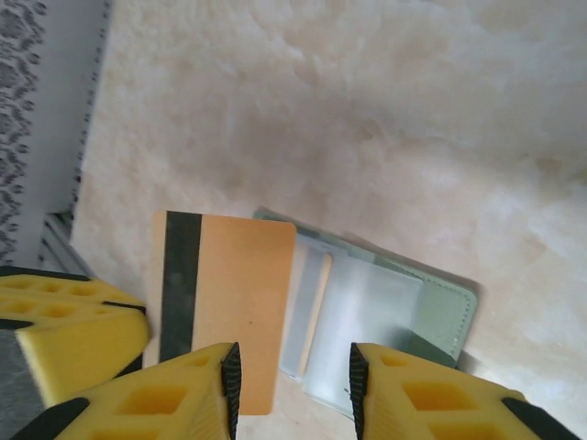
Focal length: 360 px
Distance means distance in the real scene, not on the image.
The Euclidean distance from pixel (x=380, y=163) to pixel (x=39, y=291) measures 18 cm.
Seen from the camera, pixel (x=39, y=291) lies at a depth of 14 cm.
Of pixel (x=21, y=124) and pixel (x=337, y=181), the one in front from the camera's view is pixel (x=337, y=181).
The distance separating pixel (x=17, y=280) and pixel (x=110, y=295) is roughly 4 cm.
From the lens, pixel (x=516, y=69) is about 17 cm away.
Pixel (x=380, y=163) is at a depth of 21 cm.
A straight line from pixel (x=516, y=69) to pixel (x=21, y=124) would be 56 cm long.
